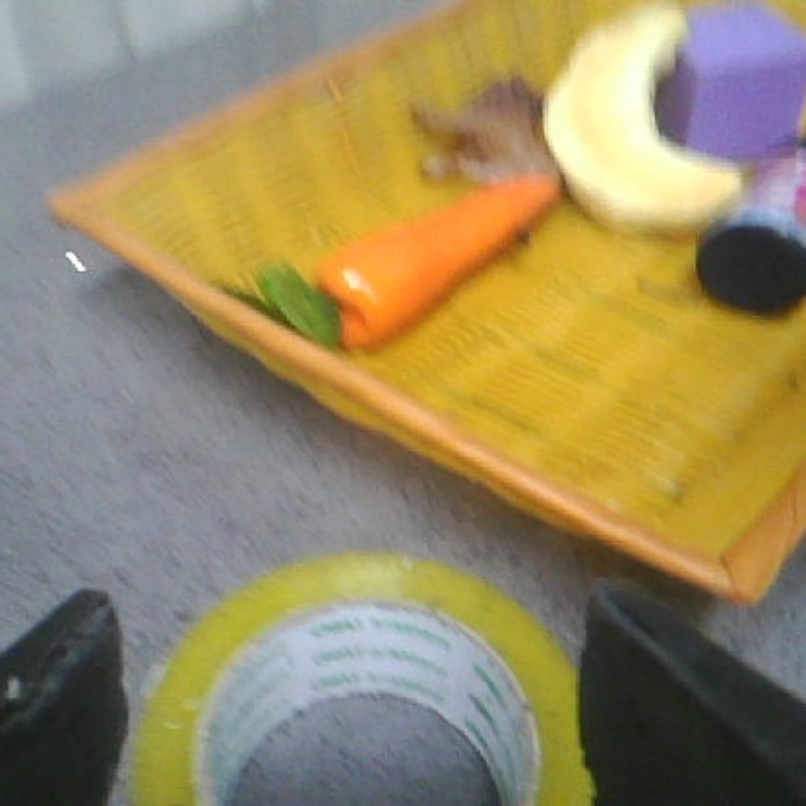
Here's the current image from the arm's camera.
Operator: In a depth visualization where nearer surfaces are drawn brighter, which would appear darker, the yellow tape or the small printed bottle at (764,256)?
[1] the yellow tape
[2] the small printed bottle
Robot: 2
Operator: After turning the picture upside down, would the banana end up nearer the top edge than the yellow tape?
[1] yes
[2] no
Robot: 2
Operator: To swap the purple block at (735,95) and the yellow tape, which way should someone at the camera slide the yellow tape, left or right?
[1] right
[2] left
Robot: 1
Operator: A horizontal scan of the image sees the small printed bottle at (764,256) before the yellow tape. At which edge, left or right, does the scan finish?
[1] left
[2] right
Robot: 1
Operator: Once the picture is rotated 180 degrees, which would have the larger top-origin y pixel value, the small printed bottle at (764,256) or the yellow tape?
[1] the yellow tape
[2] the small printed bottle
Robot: 2
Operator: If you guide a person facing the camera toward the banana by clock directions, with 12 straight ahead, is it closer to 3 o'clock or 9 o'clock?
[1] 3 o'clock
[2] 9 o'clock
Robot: 2
